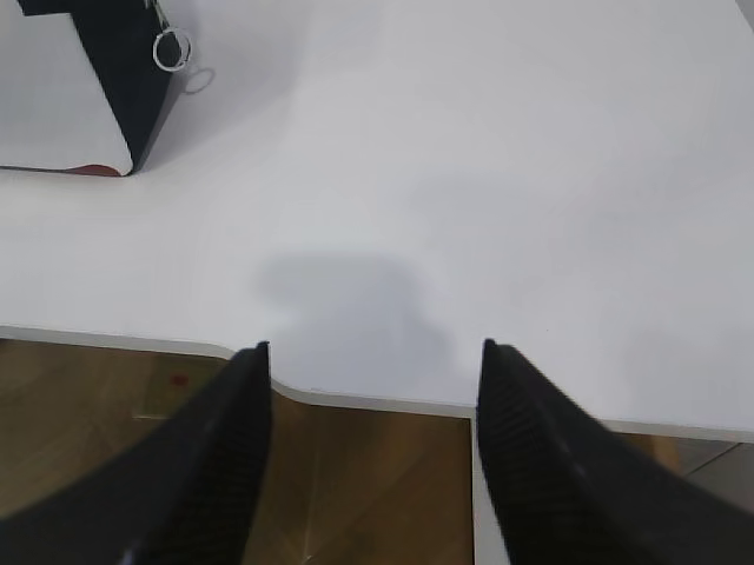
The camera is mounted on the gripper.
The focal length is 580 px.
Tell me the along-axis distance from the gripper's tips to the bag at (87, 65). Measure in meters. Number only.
0.260
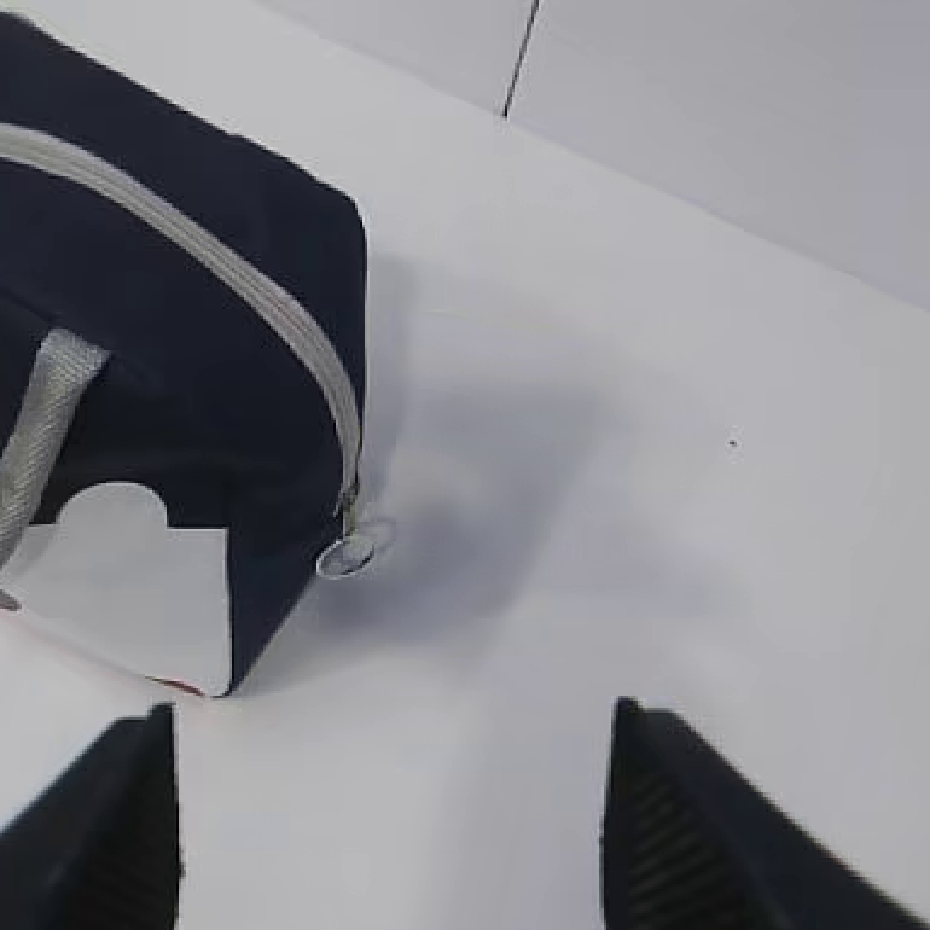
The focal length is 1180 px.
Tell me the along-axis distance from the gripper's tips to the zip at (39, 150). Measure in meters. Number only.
0.314
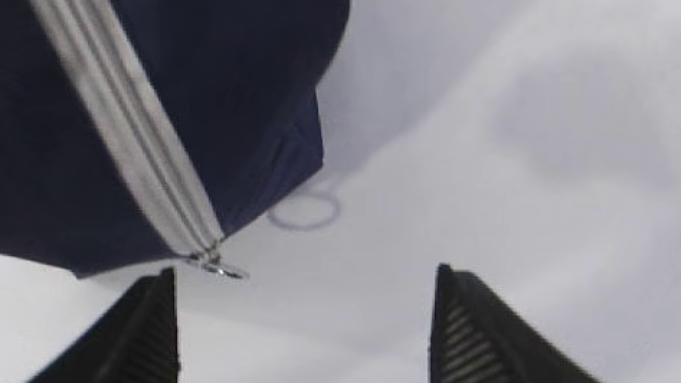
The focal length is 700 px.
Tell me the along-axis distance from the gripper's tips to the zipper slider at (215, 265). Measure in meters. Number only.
0.187
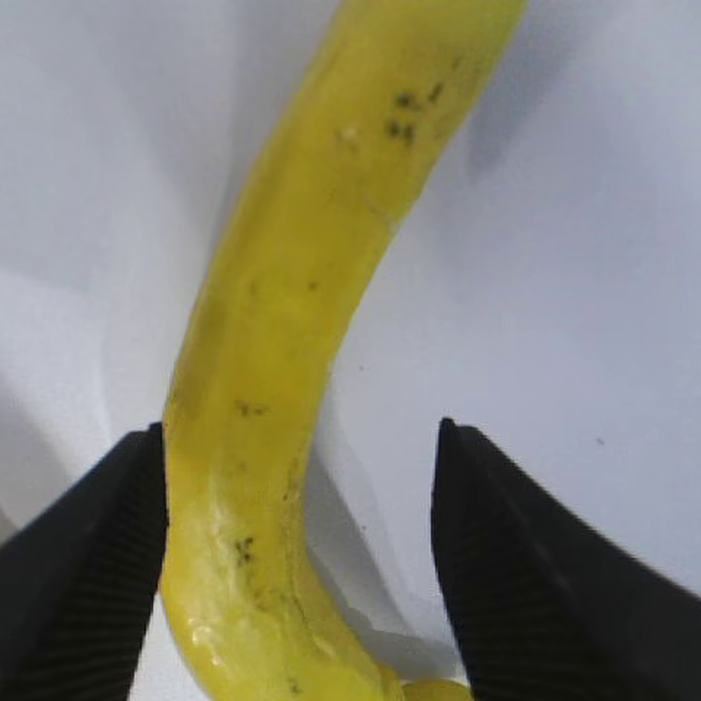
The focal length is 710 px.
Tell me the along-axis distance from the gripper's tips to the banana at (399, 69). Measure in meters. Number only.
0.034
